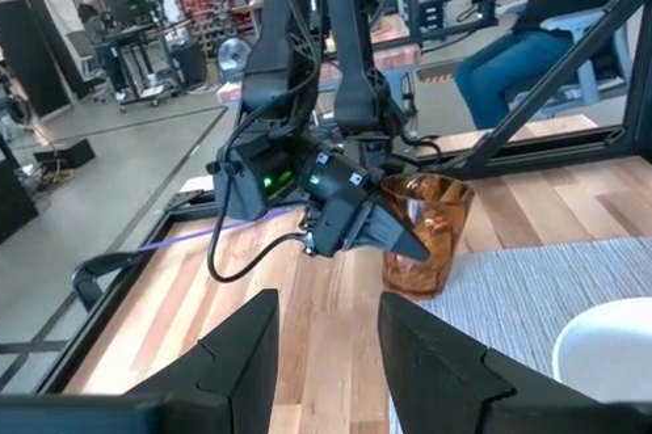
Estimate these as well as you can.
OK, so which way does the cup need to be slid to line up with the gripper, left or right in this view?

left

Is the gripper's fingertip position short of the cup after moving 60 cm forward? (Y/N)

N.

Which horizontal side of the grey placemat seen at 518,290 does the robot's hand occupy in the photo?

left

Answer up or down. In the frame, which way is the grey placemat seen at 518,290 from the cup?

down

